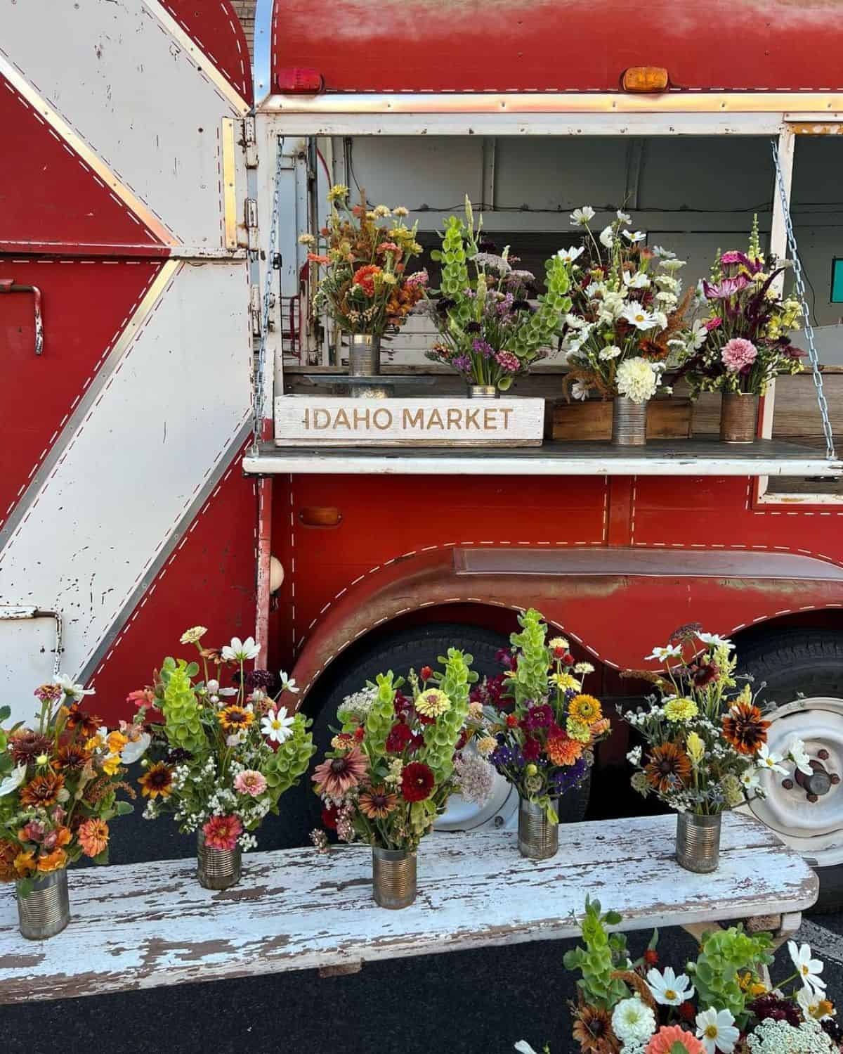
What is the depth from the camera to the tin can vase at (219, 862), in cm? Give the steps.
Opposite edges: (202, 833), (202, 887)
True size across the line of sight ≈ 13.1 cm
Size in pixels = 887 − 833 = 54 px
Focal length ≈ 780 px
Depth = focal length × true size ÷ size in pixels = 780 × 13.1 ÷ 54 = 189.2 cm
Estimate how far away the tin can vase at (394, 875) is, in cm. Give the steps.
Opposite edges: (394, 850), (394, 910)
True size across the line of sight ≈ 14.1 cm
Size in pixels = 910 − 850 = 60 px
Depth = focal length × true size ÷ size in pixels = 780 × 14.1 ÷ 60 = 183.3 cm
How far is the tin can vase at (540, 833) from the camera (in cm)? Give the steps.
Opposite edges: (538, 802), (538, 860)
True size across the line of sight ≈ 15.3 cm
Size in pixels = 860 − 802 = 58 px
Depth = focal length × true size ÷ size in pixels = 780 × 15.3 ÷ 58 = 205.8 cm
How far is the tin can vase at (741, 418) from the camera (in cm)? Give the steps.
Opposite edges: (739, 393), (739, 443)
True size across the line of sight ≈ 16.3 cm
Size in pixels = 443 − 393 = 50 px
Depth = focal length × true size ÷ size in pixels = 780 × 16.3 ÷ 50 = 254.3 cm
